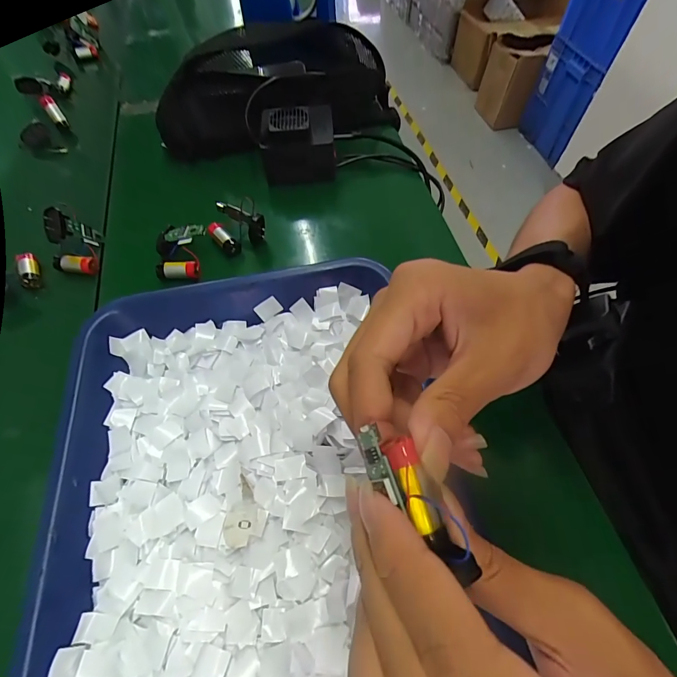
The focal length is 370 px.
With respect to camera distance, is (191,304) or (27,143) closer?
(191,304)

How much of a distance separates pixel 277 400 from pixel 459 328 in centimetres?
15.5

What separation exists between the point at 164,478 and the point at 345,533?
0.126 metres

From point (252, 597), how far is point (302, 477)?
6.9 cm

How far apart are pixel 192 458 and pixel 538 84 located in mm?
2120

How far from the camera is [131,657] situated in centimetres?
19.6

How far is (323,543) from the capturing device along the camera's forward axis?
0.222 meters

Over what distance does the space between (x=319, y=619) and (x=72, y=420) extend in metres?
0.201

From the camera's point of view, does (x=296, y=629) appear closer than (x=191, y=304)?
Yes

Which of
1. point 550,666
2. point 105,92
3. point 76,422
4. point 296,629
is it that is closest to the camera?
point 550,666

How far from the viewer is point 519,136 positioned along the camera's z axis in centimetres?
175.5

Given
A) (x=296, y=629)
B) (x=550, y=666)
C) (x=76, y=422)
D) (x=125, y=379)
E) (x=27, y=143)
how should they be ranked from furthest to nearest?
1. (x=27, y=143)
2. (x=125, y=379)
3. (x=76, y=422)
4. (x=296, y=629)
5. (x=550, y=666)

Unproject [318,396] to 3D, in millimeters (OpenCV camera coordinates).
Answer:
(-14, 42, 263)

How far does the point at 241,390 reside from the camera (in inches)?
10.80

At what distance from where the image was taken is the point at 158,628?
202 millimetres

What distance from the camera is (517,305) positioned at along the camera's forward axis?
0.155m

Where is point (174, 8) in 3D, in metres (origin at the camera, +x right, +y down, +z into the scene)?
(-0.398, -0.801, 0.895)

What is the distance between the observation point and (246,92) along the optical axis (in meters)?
0.407

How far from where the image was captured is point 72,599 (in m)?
0.205

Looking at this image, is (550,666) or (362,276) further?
(362,276)

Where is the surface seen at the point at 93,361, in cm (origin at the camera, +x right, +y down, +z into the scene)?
(-18.1, 1.7, 27.4)

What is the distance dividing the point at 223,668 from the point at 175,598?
4.6 cm

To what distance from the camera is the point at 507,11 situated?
6.790 ft
